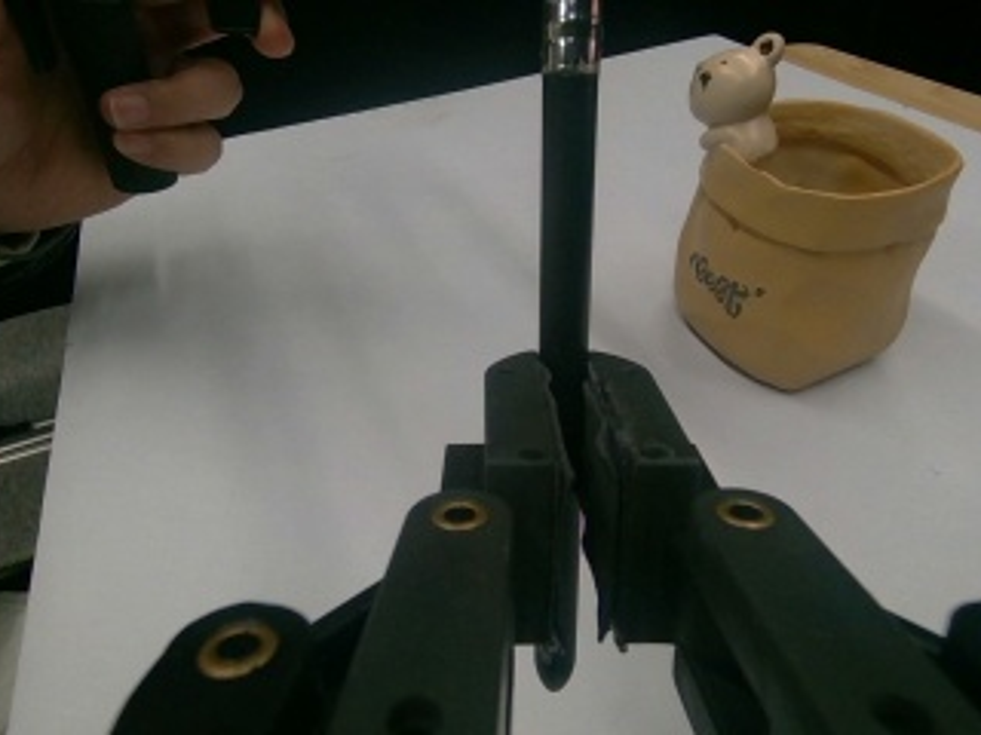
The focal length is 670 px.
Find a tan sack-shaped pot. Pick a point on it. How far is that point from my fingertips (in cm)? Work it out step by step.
Where the fingertips would meet: pixel (557, 406), depth ≈ 11.2 cm
Tan sack-shaped pot: pixel (813, 222), depth ≈ 19.6 cm
Forward = object depth − fingertip depth = 19.6 − 11.2 = 8.4 cm
Right of the fingertips ≈ 8.3 cm
Down from the fingertips ≈ -5.0 cm
Straight-line distance = √(forward² + right² + down²) = √(8.4² + 8.3² + (-5.0)²) = 12.8 cm
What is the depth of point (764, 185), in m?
0.202
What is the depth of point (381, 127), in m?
0.459
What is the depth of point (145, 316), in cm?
30.1
